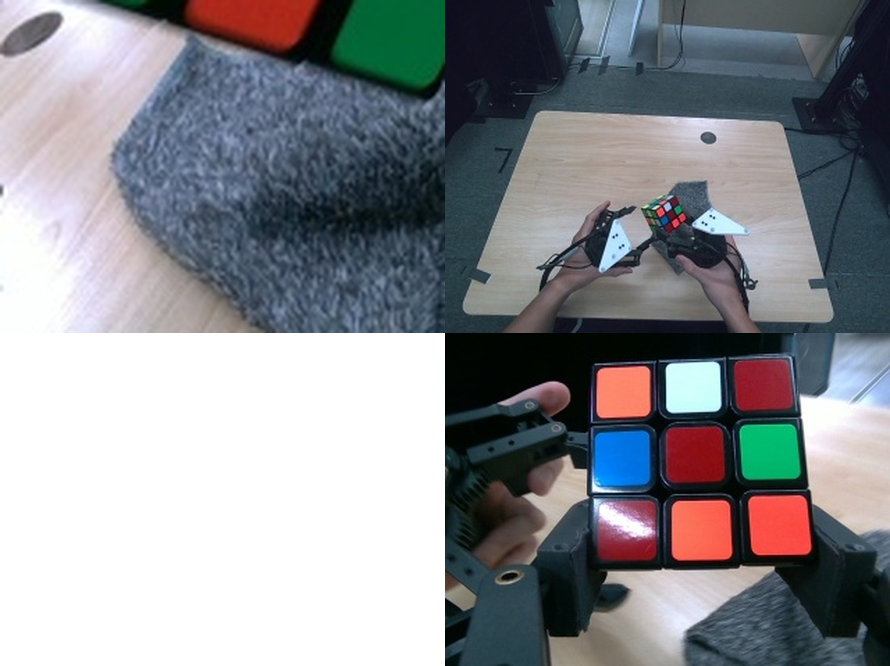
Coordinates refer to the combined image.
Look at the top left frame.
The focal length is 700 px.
how much further back is the point at x=14, y=170 compared to the point at x=264, y=277
No need to be exact. Reply in plain English.
Approximately 141 mm.
Is the point at x=68, y=59 nearer to the camera than the sock seen at x=385, y=248, or the other way round? Reply in plain English.
The sock seen at x=385, y=248, it seems.
Need depth of the point at x=212, y=65 from the camera. No need to be exact. Reply in plain English.
Roughly 338 mm from the viewpoint.
what depth is the point at x=382, y=203 at
No need to be exact. Reply in plain English.
Approximately 212 mm.
